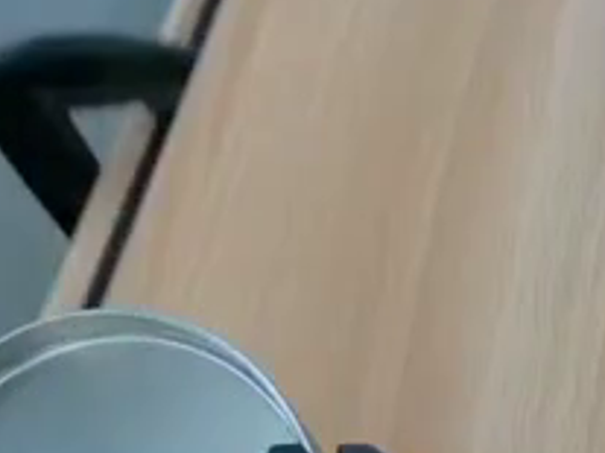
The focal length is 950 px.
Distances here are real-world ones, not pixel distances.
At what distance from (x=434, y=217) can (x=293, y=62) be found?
7.0 cm

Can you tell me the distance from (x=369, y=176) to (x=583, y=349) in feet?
0.244

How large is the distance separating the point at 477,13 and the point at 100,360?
197 mm

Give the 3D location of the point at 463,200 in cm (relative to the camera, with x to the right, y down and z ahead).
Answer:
(4.2, -0.6, 25.6)

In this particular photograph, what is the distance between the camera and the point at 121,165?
32.5cm

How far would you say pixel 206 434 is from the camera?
0.116m

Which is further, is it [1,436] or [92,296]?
[92,296]

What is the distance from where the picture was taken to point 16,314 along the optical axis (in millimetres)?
1269

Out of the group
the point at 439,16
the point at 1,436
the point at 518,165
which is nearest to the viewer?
the point at 1,436

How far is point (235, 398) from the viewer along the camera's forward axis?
0.117m

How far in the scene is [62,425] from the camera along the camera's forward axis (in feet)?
0.396

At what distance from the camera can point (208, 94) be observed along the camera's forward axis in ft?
0.962

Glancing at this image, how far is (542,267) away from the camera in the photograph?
0.794ft

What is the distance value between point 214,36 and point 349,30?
0.043 m

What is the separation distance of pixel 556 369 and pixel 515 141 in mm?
66

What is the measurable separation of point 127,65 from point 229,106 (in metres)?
0.050

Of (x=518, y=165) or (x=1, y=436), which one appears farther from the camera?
(x=518, y=165)

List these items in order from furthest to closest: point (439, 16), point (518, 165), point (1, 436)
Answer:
point (439, 16) > point (518, 165) > point (1, 436)

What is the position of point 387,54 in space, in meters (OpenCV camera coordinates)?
(0.024, -0.050, 0.286)

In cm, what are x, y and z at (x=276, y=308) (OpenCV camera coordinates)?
(-0.7, 2.2, 25.1)

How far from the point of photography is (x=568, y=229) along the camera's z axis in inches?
9.68

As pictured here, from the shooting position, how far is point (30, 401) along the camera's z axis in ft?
0.403
